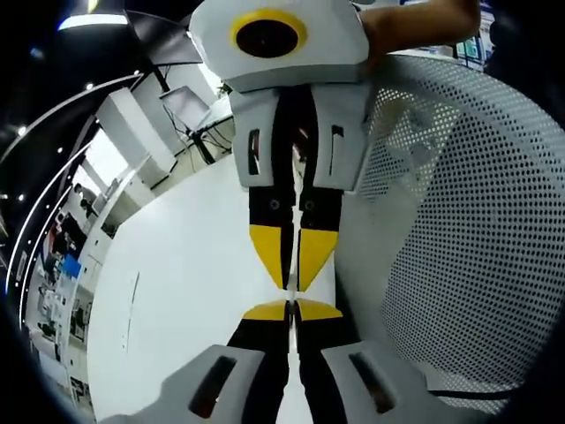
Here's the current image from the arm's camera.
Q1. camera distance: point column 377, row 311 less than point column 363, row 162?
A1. no

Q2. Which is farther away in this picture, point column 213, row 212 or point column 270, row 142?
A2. point column 213, row 212

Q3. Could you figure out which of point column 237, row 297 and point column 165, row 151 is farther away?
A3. point column 165, row 151

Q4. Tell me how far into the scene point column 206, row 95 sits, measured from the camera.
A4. about 352.5 centimetres

